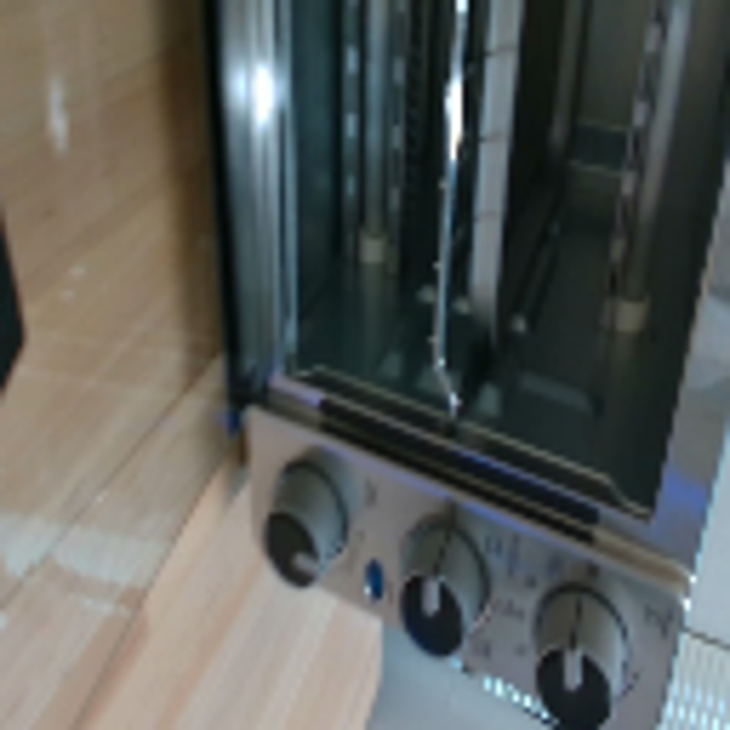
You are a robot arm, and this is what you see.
<question>What's the camera's distance to the spot at (641, 362)?</question>
<answer>33.3 cm.</answer>
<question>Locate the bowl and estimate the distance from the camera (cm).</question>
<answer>I'd need a view that shows the bowl, and this one doesn't.</answer>
<question>Locate an oven and estimate the distance from the camera (cm).</question>
<answer>(459, 259), 32.2 cm</answer>
<question>What's the camera's distance to the spot at (322, 567)?</question>
<answer>It's roughly 30.9 cm from the lens.</answer>
